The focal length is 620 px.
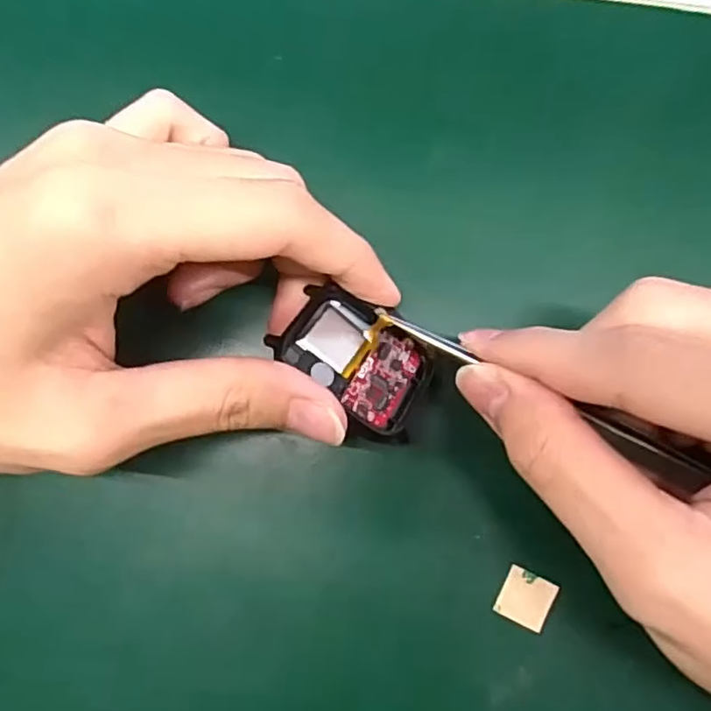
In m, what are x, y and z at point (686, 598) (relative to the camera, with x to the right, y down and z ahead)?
(0.072, 0.052, 0.134)

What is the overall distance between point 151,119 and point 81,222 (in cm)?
7.1

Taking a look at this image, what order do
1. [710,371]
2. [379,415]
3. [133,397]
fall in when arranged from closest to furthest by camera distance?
[710,371]
[133,397]
[379,415]

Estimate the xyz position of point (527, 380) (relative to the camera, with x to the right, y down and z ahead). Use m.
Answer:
(0.044, 0.006, 0.161)

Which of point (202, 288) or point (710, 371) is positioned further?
point (202, 288)

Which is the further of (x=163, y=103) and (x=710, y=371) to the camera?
(x=163, y=103)

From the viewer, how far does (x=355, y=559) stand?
0.644ft

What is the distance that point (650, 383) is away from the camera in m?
0.137

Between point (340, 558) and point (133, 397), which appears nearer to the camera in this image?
point (133, 397)

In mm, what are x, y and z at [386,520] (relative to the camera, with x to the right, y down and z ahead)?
(10, 53, 198)

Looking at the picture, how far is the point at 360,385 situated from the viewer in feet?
0.586

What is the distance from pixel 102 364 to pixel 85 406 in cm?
1.2

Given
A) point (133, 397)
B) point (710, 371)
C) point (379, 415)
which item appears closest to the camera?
point (710, 371)

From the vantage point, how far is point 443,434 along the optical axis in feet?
0.668

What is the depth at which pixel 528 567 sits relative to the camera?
0.192 meters

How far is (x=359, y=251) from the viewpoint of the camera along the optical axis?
0.172m

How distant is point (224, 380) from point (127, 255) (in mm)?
40

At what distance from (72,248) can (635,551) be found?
0.139 metres

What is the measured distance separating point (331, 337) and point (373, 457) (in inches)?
1.75

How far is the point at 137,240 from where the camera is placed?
0.134 m

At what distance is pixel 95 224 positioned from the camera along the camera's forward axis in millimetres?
129

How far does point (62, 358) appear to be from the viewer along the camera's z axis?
0.147 m

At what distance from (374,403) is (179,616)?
90 millimetres
